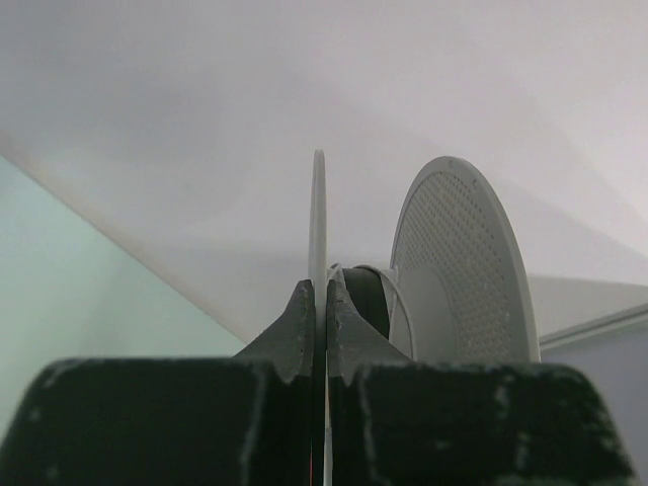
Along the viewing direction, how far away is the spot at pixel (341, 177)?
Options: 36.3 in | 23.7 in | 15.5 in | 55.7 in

23.7 in

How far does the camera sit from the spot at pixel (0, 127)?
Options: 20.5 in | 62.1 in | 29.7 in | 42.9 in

20.5 in

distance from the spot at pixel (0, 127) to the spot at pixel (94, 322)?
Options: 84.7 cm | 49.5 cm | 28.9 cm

28.9 cm

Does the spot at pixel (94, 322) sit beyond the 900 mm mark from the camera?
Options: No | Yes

No

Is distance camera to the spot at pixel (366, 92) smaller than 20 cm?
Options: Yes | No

No

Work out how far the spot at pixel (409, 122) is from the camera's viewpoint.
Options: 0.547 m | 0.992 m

0.547 m

